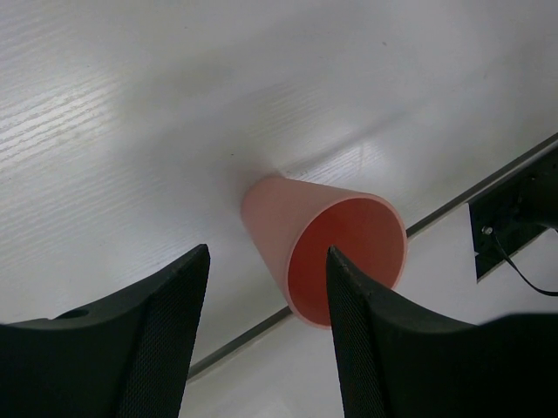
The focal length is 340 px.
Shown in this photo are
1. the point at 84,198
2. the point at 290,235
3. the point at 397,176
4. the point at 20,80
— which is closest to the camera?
the point at 290,235

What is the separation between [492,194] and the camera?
416mm

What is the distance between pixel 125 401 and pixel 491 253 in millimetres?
492

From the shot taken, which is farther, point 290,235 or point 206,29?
point 206,29

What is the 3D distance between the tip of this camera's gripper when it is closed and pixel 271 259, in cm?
6.4

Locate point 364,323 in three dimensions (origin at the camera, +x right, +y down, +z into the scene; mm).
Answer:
(20, 26, 79)

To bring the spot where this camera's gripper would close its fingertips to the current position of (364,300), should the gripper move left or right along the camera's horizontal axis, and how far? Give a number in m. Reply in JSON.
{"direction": "right", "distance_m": 0.028}

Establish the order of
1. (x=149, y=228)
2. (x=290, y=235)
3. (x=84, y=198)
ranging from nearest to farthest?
1. (x=290, y=235)
2. (x=84, y=198)
3. (x=149, y=228)

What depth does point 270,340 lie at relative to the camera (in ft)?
1.141

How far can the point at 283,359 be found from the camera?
0.361m

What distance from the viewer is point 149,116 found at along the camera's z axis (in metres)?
0.254

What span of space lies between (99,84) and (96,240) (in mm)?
115

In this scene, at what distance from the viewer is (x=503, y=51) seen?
14.74 inches

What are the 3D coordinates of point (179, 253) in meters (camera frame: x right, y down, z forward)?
(-0.085, 0.036, 0.292)

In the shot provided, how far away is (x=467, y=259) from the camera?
437 mm

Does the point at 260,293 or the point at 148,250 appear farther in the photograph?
the point at 260,293

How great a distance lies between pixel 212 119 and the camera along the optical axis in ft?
0.895

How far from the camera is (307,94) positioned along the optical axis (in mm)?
299

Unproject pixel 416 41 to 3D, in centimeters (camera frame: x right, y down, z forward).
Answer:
(13.2, -16.5, 32.7)

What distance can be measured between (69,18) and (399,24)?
0.271 meters

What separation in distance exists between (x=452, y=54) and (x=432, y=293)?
10.93 inches

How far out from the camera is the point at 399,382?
0.196 ft

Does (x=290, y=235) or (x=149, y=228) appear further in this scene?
(x=149, y=228)

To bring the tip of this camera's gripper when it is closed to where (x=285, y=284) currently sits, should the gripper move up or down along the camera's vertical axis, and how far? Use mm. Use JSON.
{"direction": "down", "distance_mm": 24}

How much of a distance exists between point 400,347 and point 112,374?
5.4 cm

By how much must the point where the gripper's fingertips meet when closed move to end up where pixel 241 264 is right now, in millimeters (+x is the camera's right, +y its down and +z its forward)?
(-29, 32, 168)

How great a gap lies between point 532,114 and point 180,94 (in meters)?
0.421
